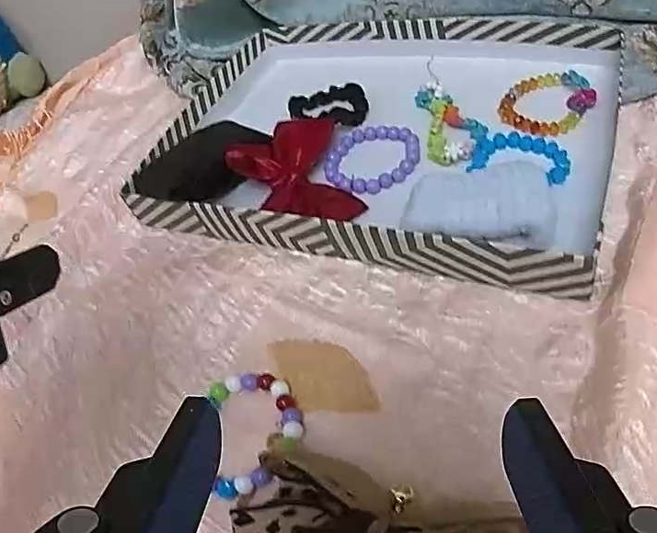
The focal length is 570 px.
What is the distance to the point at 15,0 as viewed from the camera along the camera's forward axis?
741 mm

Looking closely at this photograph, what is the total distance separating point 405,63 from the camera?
0.458m

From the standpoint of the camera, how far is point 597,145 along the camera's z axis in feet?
1.094

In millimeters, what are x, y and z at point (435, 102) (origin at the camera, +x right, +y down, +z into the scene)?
(77, -119, 394)

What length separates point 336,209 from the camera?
355 mm

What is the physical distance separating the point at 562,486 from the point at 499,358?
18.9cm

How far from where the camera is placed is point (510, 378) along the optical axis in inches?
10.08

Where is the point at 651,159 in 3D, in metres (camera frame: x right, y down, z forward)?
(0.204, -0.068, 0.313)

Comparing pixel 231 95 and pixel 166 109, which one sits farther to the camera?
pixel 166 109

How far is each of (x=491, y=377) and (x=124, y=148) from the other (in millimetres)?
387

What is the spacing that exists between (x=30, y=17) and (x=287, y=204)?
2.290 ft

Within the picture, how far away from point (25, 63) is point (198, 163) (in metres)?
0.655

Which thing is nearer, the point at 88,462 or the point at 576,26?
the point at 88,462

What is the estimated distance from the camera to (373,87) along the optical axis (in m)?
0.448

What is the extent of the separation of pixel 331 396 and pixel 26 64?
2.715 ft

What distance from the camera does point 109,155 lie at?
51.9 cm

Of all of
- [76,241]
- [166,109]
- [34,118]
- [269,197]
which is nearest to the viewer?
[269,197]

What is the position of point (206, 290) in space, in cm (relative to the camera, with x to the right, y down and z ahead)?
(-7.7, 1.5, 35.1)

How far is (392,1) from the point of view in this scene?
1.549 ft

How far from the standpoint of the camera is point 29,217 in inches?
19.72

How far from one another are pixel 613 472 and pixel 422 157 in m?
0.246

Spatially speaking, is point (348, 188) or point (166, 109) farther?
point (166, 109)

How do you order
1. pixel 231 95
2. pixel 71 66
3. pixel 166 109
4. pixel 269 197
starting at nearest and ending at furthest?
pixel 269 197 < pixel 231 95 < pixel 166 109 < pixel 71 66
